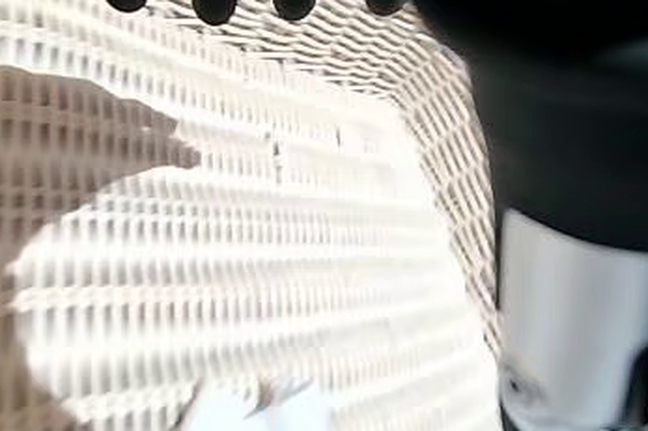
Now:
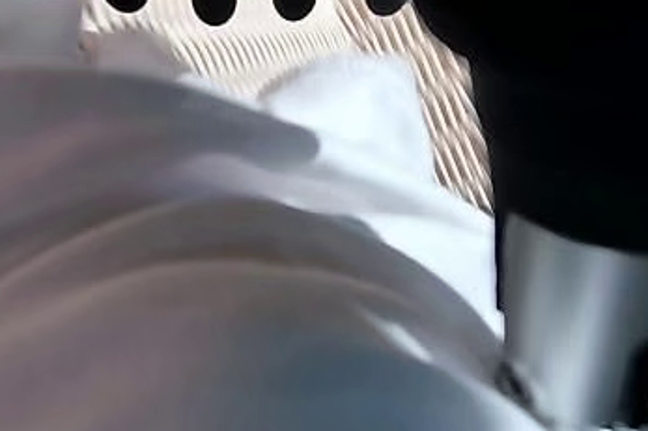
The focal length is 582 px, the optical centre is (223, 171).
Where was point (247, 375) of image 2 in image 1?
out of view
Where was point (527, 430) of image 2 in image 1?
out of view
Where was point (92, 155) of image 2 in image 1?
out of view
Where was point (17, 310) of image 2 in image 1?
out of view
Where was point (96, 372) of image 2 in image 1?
out of view
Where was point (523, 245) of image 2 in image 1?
on the gripper
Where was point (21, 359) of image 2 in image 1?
out of view
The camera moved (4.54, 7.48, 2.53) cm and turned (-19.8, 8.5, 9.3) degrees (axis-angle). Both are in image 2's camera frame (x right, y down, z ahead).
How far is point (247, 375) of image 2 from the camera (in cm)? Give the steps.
In image 1: out of view, so can't triangulate
Depth ≈ 8.6 cm
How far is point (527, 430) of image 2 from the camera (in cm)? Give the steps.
In image 1: out of view, so can't triangulate
Depth ≈ 8.1 cm
